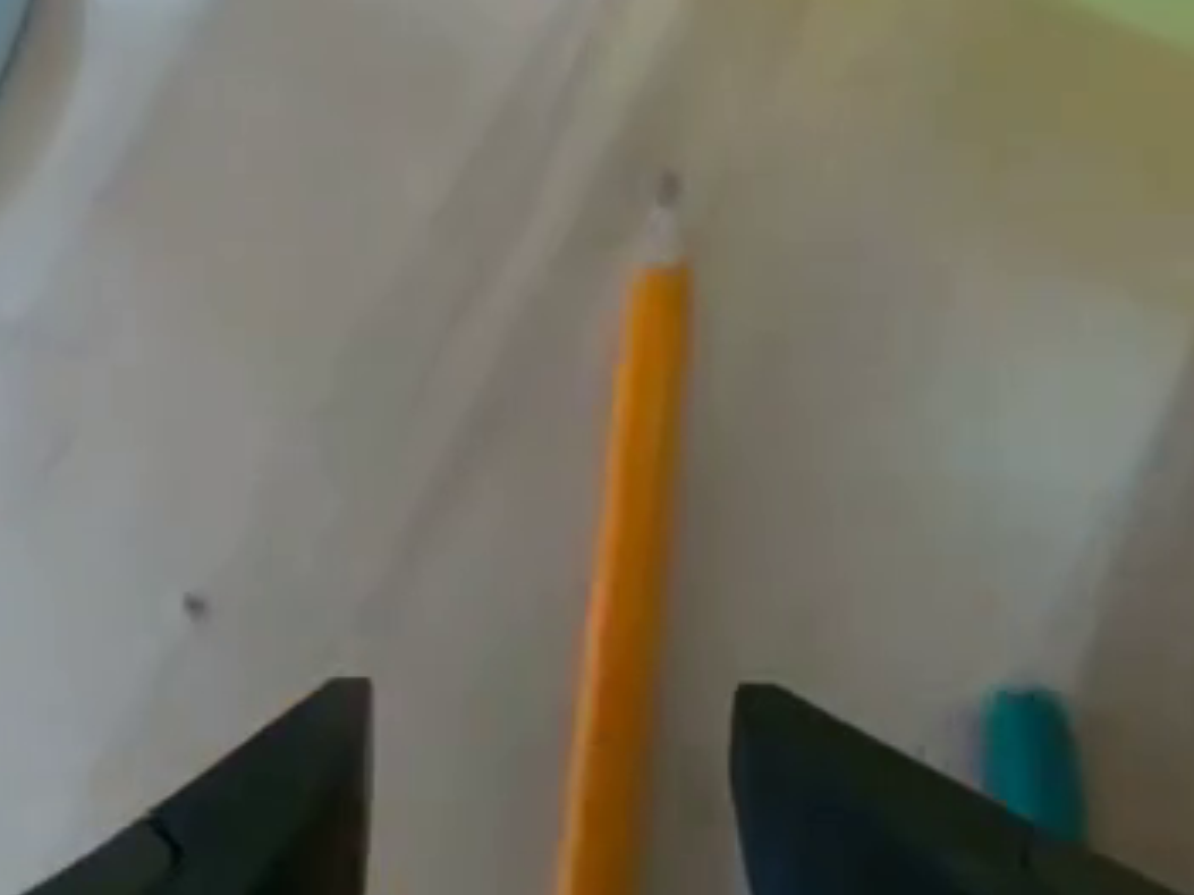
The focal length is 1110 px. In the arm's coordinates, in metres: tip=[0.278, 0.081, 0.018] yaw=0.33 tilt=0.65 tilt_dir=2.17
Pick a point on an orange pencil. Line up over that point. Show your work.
Orange pencil: pixel (617, 542)
Where the gripper would land: (589, 757)
Error right in the image: about 0.004 m
Error up in the image: about 0.024 m
Image right, in the arm's axes = (cos(yaw), sin(yaw)) = (cos(0.33), sin(0.33)) = (0.946, 0.324)
Image up, in the arm's axes = (-sin(yaw), cos(yaw)) = (-0.324, 0.946)
Move = error right * image right + error up * image up = 0.004 * (0.946, 0.324) + 0.024 * (-0.324, 0.946) = (-0.004, 0.024) m
New position = tip + move = (0.278, 0.081) + (-0.004, 0.024) = (0.274, 0.105) m
Distance to move = sqrt((-0.004)^2 + 0.024^2) = 0.024 m
Lined up before moving (within 0.02 m)? 0.024 >= 0.02, so no
